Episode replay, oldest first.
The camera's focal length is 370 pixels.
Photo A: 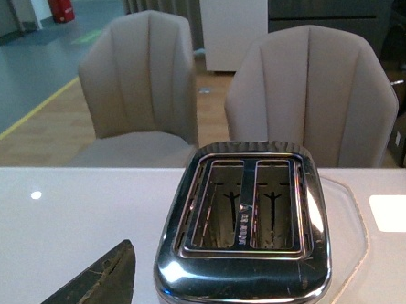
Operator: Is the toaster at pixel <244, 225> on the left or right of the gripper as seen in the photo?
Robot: Left.
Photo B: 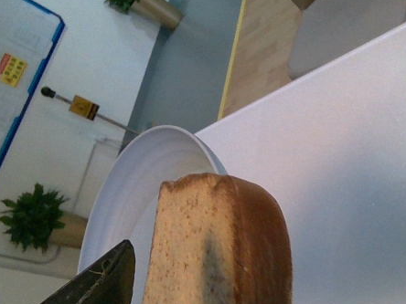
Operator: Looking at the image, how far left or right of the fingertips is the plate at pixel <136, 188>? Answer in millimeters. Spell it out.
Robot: Left by one hundred three millimetres.
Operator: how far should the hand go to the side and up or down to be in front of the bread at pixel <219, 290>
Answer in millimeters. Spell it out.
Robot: Left by twenty millimetres, down by twenty-six millimetres.
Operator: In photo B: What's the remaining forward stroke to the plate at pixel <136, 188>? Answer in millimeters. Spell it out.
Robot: One hundred seventy millimetres.
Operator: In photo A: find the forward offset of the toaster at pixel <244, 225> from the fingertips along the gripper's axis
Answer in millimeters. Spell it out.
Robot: One hundred ninety-six millimetres.
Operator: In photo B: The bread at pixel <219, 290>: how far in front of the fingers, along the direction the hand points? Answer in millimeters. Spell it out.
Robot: Eleven millimetres.
